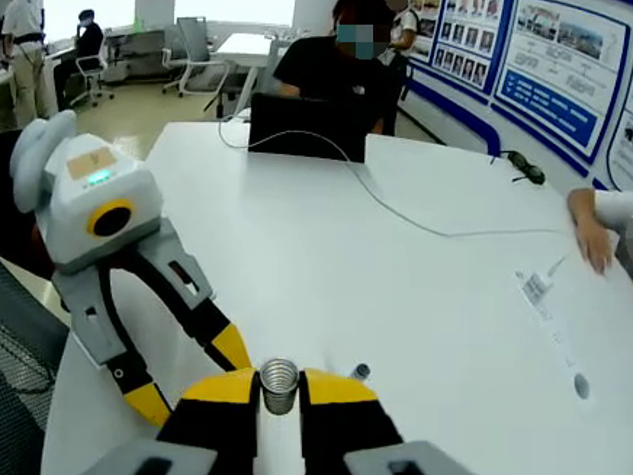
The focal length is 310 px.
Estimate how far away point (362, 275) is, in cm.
34.3
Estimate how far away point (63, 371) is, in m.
0.200
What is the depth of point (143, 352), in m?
0.235
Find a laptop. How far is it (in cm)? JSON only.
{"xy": [331, 121], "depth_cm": 52.2}
